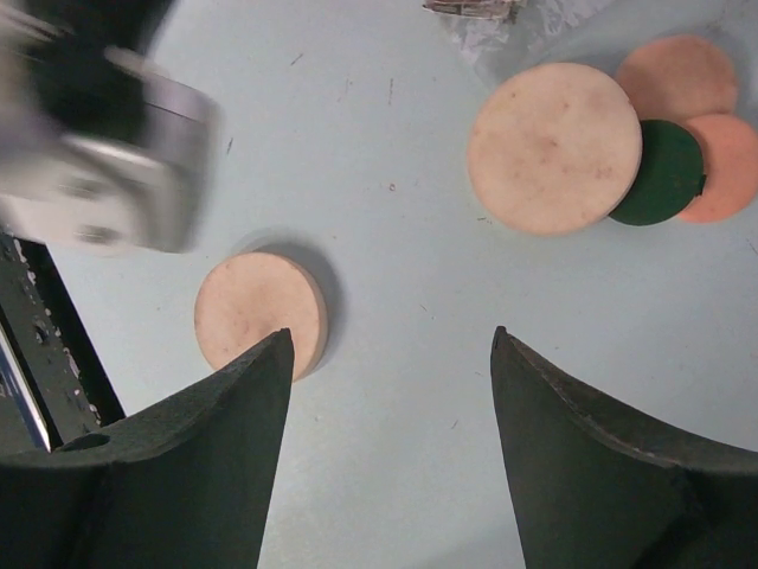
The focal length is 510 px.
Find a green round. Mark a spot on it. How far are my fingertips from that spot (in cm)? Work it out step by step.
Where the fingertips would meet: pixel (389, 342), depth ~ 14.9 cm
Green round: pixel (668, 184), depth ~ 24.8 cm
Forward = object depth - fingertip depth = 24.8 - 14.9 = 9.9 cm
Right of the fingertips ~ 13.5 cm
Down from the fingertips ~ -6.6 cm
Total distance = sqrt(forward**2 + right**2 + down**2) = sqrt(9.9**2 + 13.5**2 + (-6.6)**2) = 18.0 cm
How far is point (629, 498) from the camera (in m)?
0.063
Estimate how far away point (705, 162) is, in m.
0.247
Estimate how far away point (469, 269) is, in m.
0.294
